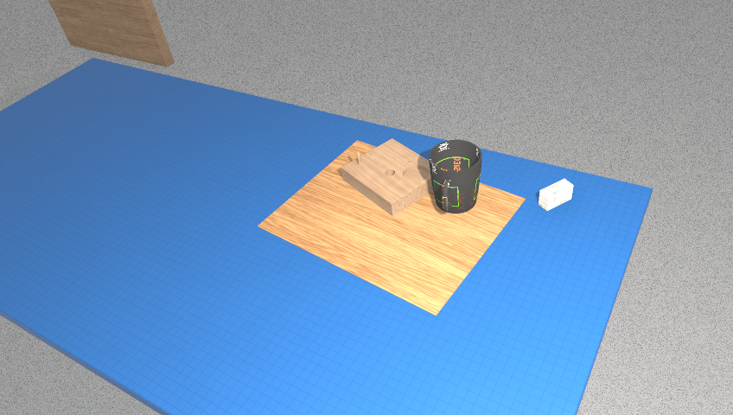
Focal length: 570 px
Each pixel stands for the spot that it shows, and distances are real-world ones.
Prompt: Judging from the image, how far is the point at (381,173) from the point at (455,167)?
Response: roughly 14.1 cm

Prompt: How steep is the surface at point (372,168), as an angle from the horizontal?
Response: roughly 0°

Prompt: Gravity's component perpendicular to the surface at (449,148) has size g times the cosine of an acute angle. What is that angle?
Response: roughly 88°

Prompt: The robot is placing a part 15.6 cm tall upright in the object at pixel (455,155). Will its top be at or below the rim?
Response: nope

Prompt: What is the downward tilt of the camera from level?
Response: roughly 41°

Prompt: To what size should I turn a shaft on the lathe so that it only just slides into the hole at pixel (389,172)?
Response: roughly 2.0 cm

